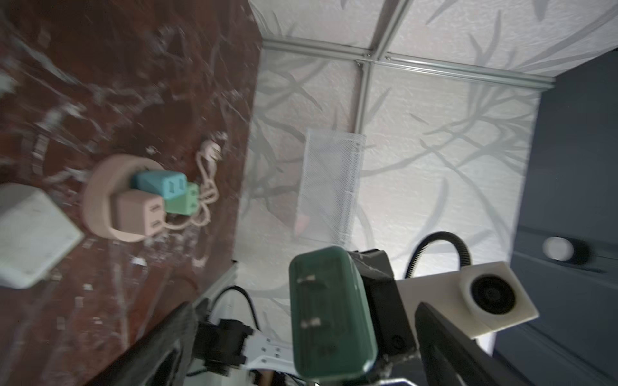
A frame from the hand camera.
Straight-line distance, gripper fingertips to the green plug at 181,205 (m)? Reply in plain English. Straight-line range from the fingertips to the green plug at 181,205: 0.276m.
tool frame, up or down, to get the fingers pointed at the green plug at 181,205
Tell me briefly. Move the gripper down.
